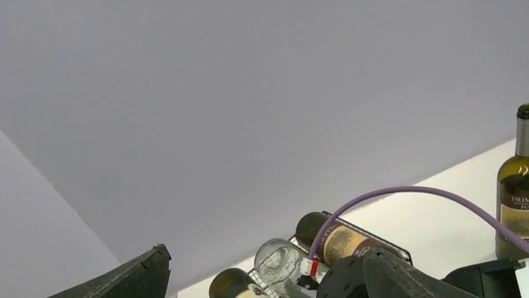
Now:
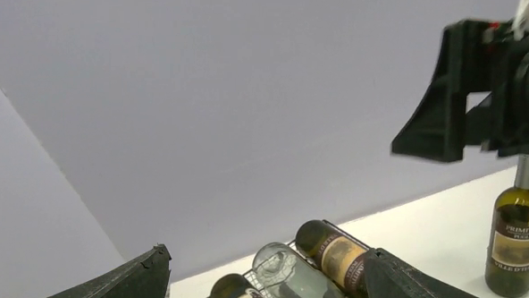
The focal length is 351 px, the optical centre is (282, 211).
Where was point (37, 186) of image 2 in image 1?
[28, 206]
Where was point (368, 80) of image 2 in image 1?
[355, 62]
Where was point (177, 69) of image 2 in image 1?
[157, 72]
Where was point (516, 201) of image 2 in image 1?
[520, 171]
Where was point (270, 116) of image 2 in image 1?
[258, 111]
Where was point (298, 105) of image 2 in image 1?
[285, 96]
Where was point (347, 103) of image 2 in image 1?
[335, 89]
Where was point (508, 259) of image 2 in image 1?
[517, 231]
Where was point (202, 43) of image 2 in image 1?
[180, 43]
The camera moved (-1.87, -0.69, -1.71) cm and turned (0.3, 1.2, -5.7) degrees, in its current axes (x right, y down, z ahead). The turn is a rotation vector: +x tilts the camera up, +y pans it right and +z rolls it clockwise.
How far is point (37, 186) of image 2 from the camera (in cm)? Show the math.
Match in image 1: (28, 206)
Lens distortion: small
Without the rotation = (28, 206) rotated by (-0.3, -1.2, 5.7) degrees = (18, 182)
Disparity in x = 18 − 37 = -19 px
Pixels from centre = 18 − 282 = -264 px
Depth = (focal length × move right − pixels from centre × move ahead) / disparity = (351 × (-1.87) − (-264) × (-1.71)) / (-19) = (-656.37 − 451.44) / (-19) = -1107.81 / (-19) = 58.3 cm
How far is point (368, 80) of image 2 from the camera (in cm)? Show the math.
Match in image 1: (355, 62)
Lens distortion: small
Without the rotation = (355, 62) rotated by (-0.3, -1.2, 5.7) degrees = (361, 72)
Disparity in y = 72 − 80 = -8 px, too small to triangulate
Depth by eye ≈ 72.4 cm
